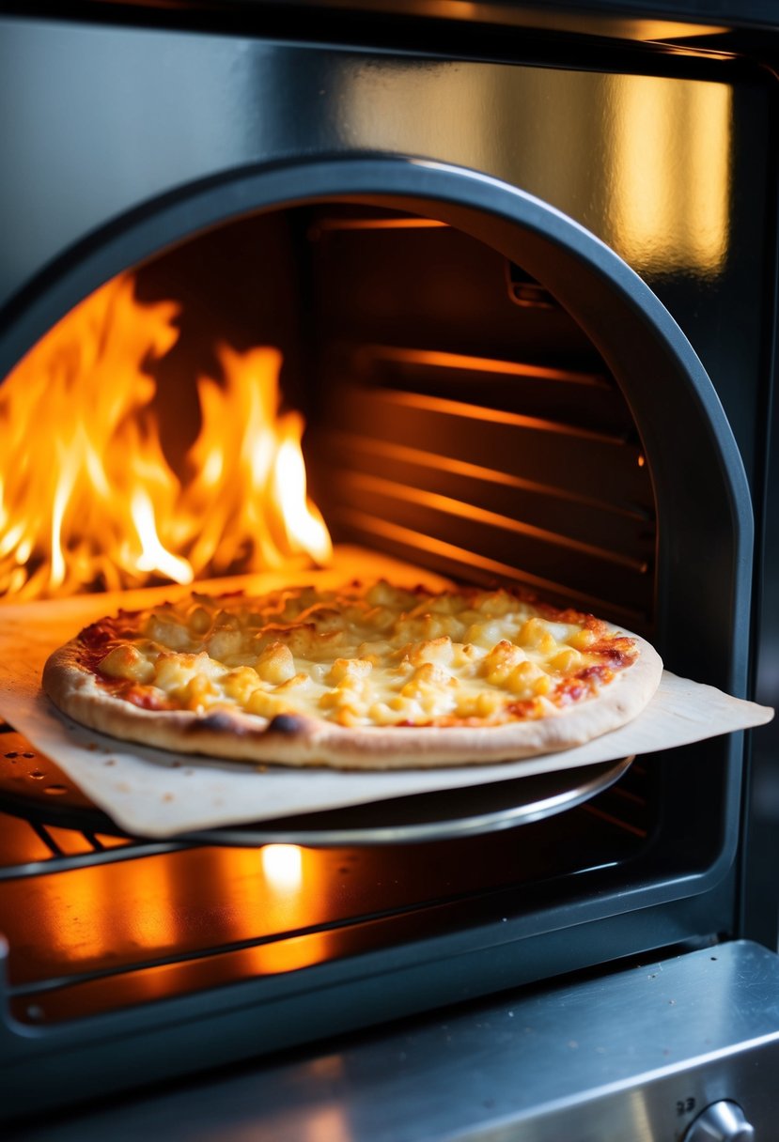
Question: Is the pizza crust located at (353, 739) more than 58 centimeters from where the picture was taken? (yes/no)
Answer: yes

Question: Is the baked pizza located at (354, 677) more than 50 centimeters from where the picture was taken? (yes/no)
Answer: yes

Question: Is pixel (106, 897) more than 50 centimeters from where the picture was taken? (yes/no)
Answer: yes

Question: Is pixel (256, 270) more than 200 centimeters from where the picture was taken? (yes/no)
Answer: no

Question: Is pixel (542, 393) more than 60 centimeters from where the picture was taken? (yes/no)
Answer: yes

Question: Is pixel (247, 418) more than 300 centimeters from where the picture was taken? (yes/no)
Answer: no

